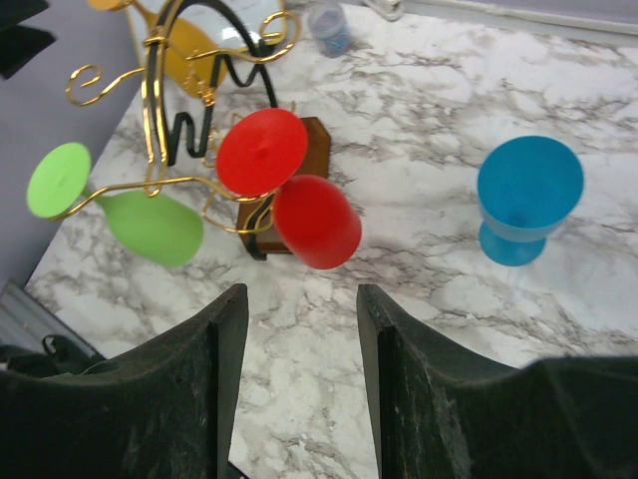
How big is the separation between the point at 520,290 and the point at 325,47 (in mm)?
457

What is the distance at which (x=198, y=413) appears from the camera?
85 mm

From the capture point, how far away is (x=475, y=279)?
0.473 metres

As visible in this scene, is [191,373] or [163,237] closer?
[191,373]

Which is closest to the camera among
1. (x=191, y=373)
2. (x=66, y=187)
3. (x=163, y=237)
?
(x=191, y=373)

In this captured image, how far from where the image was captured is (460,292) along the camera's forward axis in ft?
1.558

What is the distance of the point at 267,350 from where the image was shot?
1.764 ft

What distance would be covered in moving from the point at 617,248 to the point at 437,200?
206 mm

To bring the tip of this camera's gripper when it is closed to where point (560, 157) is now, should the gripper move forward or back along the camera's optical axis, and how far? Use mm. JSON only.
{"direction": "forward", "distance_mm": 180}

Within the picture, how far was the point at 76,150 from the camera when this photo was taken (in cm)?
35.6

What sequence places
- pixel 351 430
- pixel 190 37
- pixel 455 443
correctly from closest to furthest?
pixel 455 443 < pixel 351 430 < pixel 190 37

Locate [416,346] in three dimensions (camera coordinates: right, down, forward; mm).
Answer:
(21, 23, 85)

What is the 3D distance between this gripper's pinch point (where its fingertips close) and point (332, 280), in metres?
0.386

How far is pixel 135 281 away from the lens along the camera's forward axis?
2.127ft

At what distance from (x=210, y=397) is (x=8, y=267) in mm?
864

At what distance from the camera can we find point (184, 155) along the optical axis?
2.248 ft

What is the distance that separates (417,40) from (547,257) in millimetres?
371

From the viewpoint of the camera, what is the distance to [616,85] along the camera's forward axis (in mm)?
478

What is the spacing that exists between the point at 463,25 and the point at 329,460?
624 millimetres

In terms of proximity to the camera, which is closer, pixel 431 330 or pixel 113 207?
pixel 431 330

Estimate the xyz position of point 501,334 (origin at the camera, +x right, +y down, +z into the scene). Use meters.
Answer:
(0.208, 0.107, 0.447)

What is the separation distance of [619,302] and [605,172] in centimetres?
15.3

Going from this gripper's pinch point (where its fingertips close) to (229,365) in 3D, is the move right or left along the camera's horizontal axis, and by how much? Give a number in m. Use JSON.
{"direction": "left", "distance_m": 0.020}

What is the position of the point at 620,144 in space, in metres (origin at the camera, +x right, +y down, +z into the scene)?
(0.355, -0.115, 0.459)

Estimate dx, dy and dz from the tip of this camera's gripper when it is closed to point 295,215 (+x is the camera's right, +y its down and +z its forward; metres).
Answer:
(-0.016, -0.042, 0.202)

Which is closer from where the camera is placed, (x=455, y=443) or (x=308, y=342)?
(x=455, y=443)

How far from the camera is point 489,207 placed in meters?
0.336
